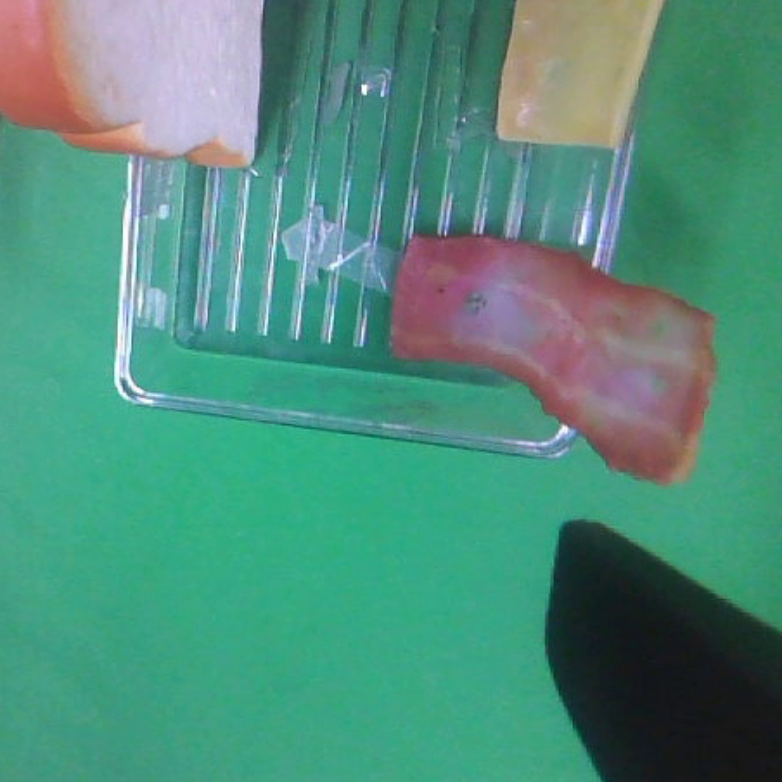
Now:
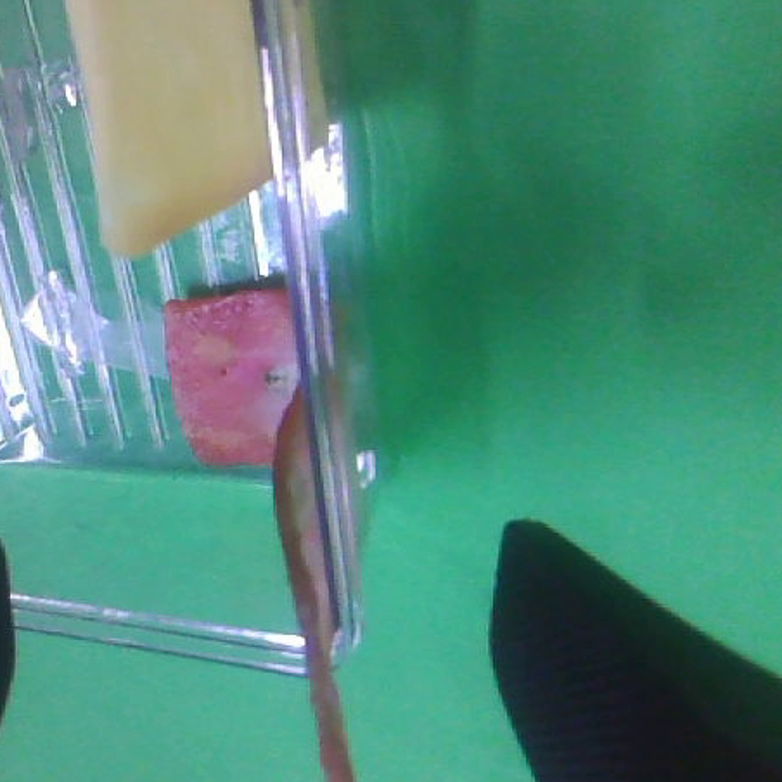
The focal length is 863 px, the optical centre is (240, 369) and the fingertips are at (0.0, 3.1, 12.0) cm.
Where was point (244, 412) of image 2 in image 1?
[442, 321]
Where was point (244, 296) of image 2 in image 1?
[476, 239]
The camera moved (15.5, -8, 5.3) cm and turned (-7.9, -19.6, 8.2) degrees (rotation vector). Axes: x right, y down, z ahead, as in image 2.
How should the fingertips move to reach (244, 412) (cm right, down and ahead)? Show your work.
In image 1: (442, 321)
Lens distortion: small
With the camera's turn undone = (442, 321) rotated by (7.9, 19.6, -8.2) degrees = (783, 124)
Parallax in x = 783 - 244 = 539 px
Pixels from centre = 783 - 240 = 543 px
Depth = (focal length * move right - pixels from centre * move ahead) / parallax = (863 * 15.5 - 543 * 5.3) / 539 = (13376.5 - 2877.9) / 539 = 10498.6 / 539 = 19.5 cm
Right of the camera = (x - centre x) * depth / focal length = (244 - 240) * 19.5 / 863 = 0.1 cm
Down from the camera = (y - centre y) * depth / focal length = (412 - 369) * 19.5 / 863 = 1.0 cm
Offset = (right, down, depth) - fingertips = (0.1, 1.0, 19.5) - (0.0, 3.1, 12.0) = (0.1, -2.1, 7.5) cm
Between the fingers? no
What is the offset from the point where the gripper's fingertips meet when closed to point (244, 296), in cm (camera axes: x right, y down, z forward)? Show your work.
In image 1: (476, 239)
Lens distortion: small
With the camera's turn undone = (476, 239) rotated by (7.9, 19.6, -8.2) degrees = (821, 14)
Parallax in x = 821 - 244 = 577 px
Pixels from centre = 821 - 240 = 581 px
Depth = (focal length * move right - pixels from centre * move ahead) / parallax = (863 * 15.5 - 581 * 5.3) / 577 = (13376.5 - 3079.3) / 577 = 10297.2 / 577 = 17.8 cm
Right of the camera = (x - centre x) * depth / focal length = (244 - 240) * 17.8 / 863 = 0.1 cm
Down from the camera = (y - centre y) * depth / focal length = (296 - 369) * 17.8 / 863 = -1.5 cm
Offset = (right, down, depth) - fingertips = (0.1, -1.5, 17.8) - (0.0, 3.1, 12.0) = (0.1, -4.6, 5.8) cm
Between the fingers? no
